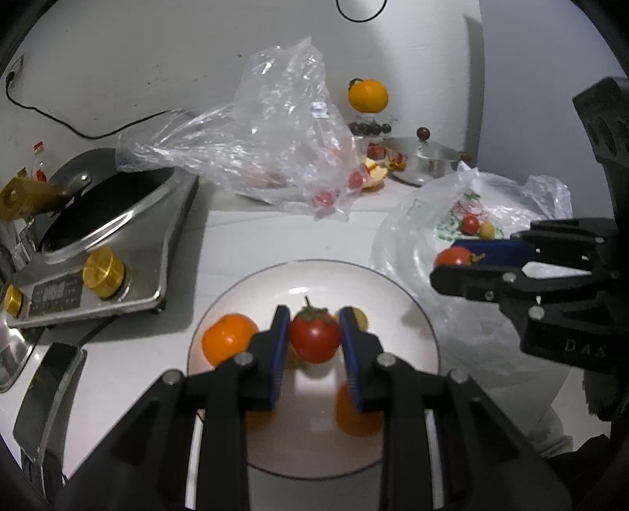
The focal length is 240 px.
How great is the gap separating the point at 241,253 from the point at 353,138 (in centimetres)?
25.8

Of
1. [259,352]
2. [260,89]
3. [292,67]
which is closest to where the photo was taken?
[259,352]

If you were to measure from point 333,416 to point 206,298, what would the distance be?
0.17 m

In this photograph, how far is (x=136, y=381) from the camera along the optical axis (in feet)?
0.50

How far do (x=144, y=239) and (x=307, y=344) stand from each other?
184 millimetres

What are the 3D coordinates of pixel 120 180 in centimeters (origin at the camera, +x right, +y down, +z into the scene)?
(-29.2, -11.2, 26.7)

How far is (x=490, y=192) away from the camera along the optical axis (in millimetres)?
281

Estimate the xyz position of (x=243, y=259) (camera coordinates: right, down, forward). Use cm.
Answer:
(-8.3, 0.6, 28.0)

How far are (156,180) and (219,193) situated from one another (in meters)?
0.17

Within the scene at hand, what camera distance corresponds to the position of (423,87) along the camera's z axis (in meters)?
0.59

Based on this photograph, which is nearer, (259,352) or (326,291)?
(259,352)

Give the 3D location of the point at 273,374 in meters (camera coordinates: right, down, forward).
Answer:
(-0.014, 0.041, 0.074)

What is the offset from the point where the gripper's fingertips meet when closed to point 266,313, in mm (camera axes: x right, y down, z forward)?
(-40, 17, 72)

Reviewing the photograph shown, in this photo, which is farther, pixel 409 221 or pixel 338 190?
pixel 338 190

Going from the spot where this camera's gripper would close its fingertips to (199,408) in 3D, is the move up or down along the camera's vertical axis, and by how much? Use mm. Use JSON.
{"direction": "down", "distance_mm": 18}

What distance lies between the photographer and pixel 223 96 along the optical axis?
457 mm

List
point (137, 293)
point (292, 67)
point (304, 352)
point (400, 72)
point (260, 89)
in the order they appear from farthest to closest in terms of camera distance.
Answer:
point (400, 72), point (292, 67), point (260, 89), point (137, 293), point (304, 352)

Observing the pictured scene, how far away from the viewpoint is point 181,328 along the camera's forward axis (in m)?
0.20

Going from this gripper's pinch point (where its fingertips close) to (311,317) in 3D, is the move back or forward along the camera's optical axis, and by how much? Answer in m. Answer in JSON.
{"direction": "back", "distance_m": 0.020}

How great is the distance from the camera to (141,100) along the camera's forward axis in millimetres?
373

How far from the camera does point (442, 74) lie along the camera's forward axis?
0.57 m

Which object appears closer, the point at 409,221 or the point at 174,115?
the point at 409,221

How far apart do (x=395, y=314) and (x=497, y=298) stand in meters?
0.10

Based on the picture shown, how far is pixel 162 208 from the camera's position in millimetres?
231

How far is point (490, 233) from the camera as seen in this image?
0.27 m

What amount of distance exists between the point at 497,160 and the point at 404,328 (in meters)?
0.65

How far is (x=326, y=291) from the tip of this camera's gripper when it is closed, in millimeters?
83
